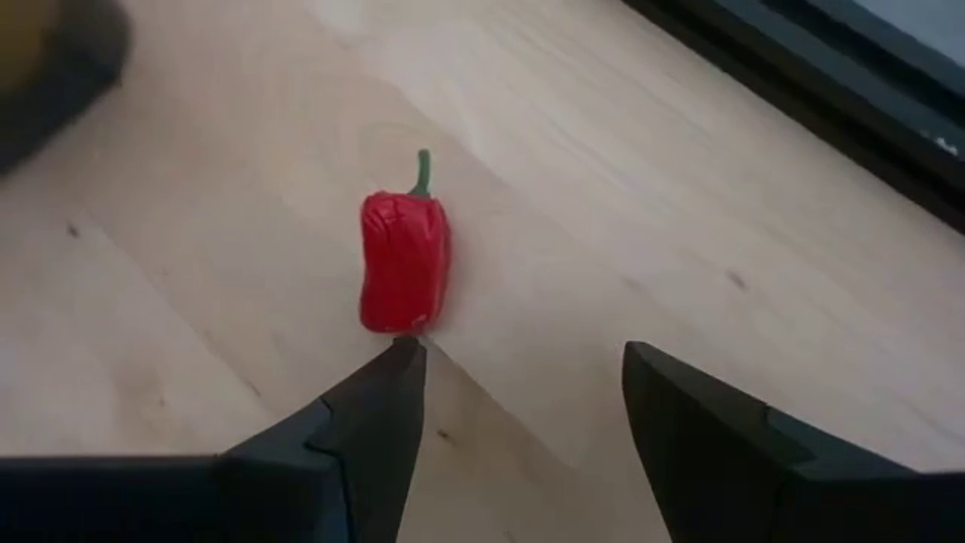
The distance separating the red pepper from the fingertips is 1.8 in.
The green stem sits 2.7 in from the gripper's fingertips.
